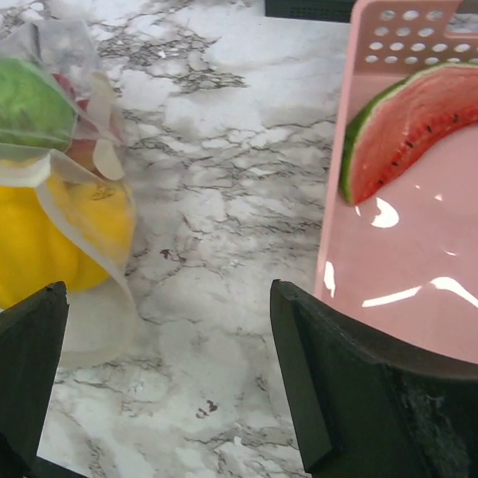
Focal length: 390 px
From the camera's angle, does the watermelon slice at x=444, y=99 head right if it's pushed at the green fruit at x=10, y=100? no
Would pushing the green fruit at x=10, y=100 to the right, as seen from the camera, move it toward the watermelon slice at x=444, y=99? yes
